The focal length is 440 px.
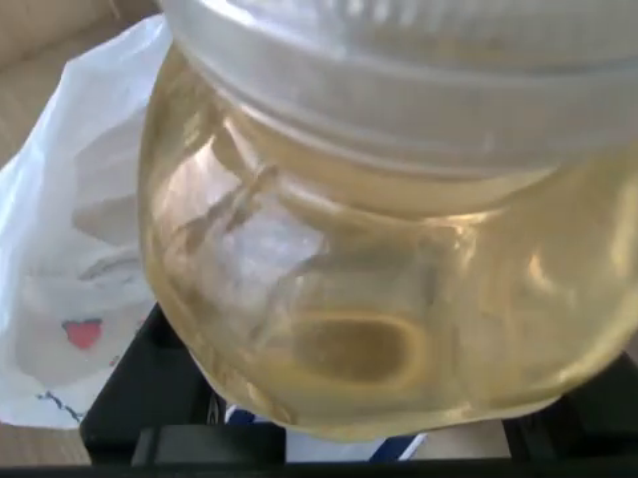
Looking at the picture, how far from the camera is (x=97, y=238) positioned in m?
0.363

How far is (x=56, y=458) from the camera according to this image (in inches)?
11.49

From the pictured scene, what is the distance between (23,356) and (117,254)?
0.108 meters

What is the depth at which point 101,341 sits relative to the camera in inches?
12.86

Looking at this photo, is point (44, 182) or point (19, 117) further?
point (19, 117)

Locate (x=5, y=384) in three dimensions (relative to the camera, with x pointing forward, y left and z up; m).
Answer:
(0.257, 0.189, -0.088)

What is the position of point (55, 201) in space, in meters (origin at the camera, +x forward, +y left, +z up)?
(0.306, 0.189, 0.027)

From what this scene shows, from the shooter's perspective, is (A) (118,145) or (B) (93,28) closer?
(A) (118,145)

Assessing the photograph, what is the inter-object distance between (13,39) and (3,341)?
1.498ft

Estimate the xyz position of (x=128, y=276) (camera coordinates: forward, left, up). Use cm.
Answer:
(36.4, 16.2, -3.2)

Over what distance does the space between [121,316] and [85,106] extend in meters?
0.161

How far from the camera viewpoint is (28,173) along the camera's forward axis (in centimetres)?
27.5

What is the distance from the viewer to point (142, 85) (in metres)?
0.293

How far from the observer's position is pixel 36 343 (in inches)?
12.10

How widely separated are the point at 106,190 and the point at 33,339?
0.124m

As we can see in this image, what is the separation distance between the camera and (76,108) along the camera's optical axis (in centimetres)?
28.4

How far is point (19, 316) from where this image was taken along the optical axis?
0.972ft

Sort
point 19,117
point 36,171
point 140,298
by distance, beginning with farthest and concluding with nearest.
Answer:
point 19,117
point 140,298
point 36,171

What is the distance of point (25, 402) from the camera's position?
0.252 meters

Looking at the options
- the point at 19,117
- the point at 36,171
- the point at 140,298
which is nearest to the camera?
the point at 36,171

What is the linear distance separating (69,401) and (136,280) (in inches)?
4.84

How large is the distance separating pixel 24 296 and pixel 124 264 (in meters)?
0.080
